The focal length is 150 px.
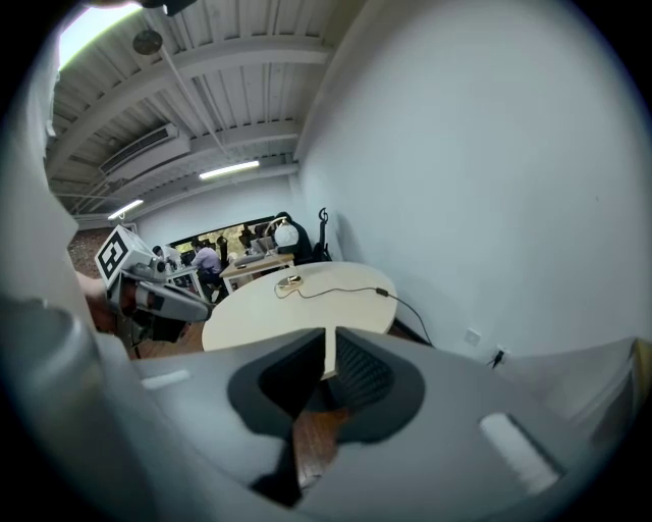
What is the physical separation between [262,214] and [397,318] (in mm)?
3855

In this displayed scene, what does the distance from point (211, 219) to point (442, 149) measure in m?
4.603

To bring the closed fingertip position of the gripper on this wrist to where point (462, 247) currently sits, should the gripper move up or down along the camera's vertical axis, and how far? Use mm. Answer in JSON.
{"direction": "up", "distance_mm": 96}

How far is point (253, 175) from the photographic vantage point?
10.255ft

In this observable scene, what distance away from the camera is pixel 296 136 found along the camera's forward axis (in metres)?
2.313

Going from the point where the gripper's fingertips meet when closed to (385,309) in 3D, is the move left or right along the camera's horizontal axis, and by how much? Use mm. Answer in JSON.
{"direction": "right", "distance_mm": 222}

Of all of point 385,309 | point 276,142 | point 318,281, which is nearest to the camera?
point 385,309

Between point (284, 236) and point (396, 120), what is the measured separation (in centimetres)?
98.7

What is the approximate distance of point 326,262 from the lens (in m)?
1.201

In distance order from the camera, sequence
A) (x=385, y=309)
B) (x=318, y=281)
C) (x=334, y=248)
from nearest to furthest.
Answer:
(x=385, y=309) → (x=318, y=281) → (x=334, y=248)

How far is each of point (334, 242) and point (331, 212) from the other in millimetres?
451

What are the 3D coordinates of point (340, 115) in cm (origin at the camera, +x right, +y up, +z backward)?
(12.7, 141.4, -123.1)

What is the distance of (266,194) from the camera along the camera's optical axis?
3.730 metres

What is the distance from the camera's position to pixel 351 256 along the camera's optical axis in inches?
74.35

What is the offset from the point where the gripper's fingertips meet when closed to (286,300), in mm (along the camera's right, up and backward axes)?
(-197, -166, -622)

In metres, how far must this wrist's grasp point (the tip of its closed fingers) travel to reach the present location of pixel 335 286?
0.685

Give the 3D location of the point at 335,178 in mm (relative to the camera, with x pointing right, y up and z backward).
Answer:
(91, 930, -1744)

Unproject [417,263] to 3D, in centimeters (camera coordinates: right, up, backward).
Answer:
(59.1, -5.1, -93.8)

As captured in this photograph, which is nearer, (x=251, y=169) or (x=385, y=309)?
(x=385, y=309)

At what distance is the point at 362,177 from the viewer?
1266mm

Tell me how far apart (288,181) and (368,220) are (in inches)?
130.56

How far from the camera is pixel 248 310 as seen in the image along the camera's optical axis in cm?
67.4

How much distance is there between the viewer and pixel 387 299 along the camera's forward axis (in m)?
0.596

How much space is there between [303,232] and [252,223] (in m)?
2.610

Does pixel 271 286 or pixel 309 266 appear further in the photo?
pixel 309 266

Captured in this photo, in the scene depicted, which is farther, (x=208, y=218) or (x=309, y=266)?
(x=208, y=218)

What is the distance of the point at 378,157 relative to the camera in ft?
3.299
